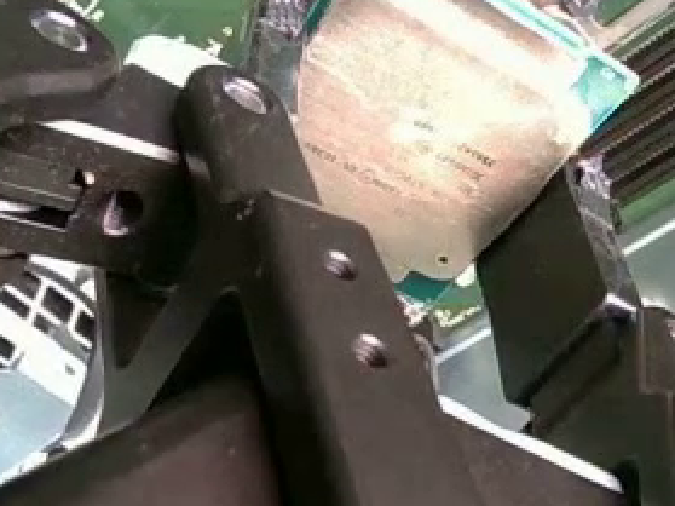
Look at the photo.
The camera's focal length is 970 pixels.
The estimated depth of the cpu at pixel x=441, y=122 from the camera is 0.148 metres.
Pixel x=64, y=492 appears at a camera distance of 0.067 metres.
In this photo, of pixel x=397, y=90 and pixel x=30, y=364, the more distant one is pixel x=30, y=364.
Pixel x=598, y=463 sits 0.112 metres from the camera.
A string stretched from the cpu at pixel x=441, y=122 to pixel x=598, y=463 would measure 0.059 metres.
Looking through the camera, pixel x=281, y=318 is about 0.086 metres away.
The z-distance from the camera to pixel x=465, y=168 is 0.152 metres.
